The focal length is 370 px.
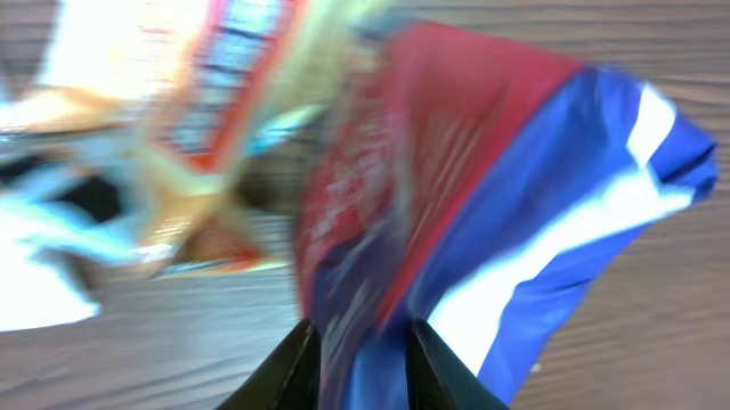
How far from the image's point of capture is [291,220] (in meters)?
0.201

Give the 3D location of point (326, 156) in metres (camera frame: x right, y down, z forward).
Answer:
(-0.018, -0.025, 0.194)

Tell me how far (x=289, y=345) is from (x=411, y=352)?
0.028m

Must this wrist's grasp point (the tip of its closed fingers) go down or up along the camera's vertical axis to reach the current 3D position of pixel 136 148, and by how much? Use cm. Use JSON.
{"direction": "up", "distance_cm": 5.6}

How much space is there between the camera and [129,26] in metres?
0.155

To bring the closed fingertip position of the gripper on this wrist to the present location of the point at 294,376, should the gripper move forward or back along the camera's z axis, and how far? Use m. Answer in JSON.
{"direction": "back", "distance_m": 0.027}

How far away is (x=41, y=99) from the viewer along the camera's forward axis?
0.502 feet

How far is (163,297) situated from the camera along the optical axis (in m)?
0.204

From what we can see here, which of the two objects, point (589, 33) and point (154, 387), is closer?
point (589, 33)

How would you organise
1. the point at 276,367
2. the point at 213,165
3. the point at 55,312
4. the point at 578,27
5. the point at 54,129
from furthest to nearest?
1. the point at 578,27
2. the point at 55,312
3. the point at 54,129
4. the point at 213,165
5. the point at 276,367

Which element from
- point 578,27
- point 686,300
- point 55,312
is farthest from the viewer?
point 686,300

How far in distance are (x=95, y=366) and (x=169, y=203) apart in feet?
0.499

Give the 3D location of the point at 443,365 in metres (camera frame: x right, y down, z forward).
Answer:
(0.015, 0.030, 0.068)

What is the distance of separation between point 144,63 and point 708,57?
30.3 centimetres

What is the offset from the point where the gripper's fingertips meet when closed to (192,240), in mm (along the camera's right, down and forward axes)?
(-63, -21, 43)

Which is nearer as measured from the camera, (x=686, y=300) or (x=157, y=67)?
(x=157, y=67)

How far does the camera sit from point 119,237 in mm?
127

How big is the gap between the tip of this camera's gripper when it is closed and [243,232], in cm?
8.8

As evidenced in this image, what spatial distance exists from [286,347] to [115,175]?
104mm

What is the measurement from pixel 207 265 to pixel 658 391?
36.1 centimetres

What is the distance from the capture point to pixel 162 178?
130 millimetres

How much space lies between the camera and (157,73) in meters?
0.157

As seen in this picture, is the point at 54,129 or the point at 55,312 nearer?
the point at 54,129

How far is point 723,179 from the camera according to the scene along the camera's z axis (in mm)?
244

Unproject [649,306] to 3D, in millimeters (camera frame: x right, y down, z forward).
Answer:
(211, 76, 268)

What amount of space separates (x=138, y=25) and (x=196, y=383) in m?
0.198

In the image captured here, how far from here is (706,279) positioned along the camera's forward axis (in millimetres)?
269
